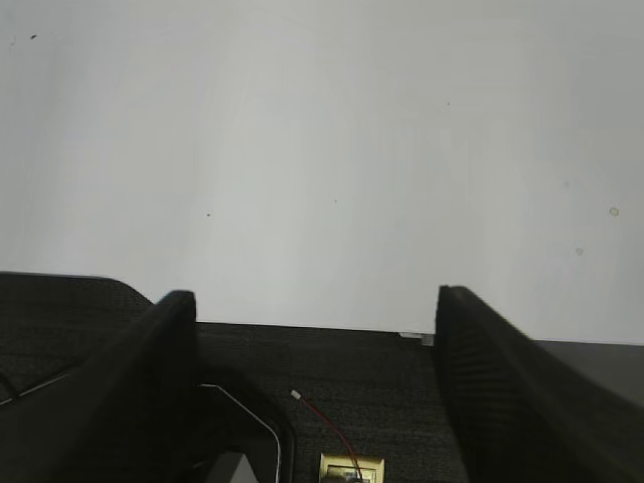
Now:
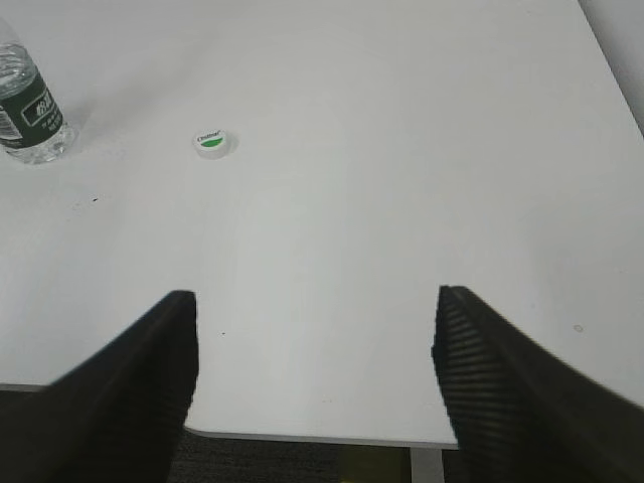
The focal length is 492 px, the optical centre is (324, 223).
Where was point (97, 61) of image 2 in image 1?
out of view
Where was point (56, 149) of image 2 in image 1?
out of view
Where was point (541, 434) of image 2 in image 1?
on the gripper
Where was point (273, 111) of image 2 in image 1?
out of view
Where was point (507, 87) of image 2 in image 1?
out of view
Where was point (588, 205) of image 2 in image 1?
out of view
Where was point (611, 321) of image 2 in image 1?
out of view
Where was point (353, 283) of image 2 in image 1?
[378, 156]
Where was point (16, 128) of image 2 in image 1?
out of view
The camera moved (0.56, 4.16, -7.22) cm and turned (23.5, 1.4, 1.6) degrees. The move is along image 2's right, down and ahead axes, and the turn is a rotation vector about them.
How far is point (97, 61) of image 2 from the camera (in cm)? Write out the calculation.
Match in image 1: out of view, so can't triangulate
Estimated depth ≈ 53.6 cm
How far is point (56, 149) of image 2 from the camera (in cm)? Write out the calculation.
Match in image 1: out of view, so can't triangulate
Estimated depth ≈ 45.0 cm
